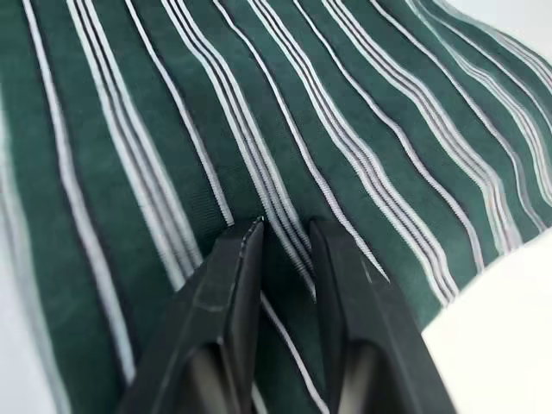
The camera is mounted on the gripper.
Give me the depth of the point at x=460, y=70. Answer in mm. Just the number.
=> 136
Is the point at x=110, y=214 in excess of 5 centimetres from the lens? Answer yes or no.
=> Yes
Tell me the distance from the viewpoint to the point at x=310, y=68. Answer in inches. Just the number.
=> 5.0
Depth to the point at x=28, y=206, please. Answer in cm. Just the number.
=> 9.3
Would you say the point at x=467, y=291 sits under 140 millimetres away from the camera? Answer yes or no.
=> Yes
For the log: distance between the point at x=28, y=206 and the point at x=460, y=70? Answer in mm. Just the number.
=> 203
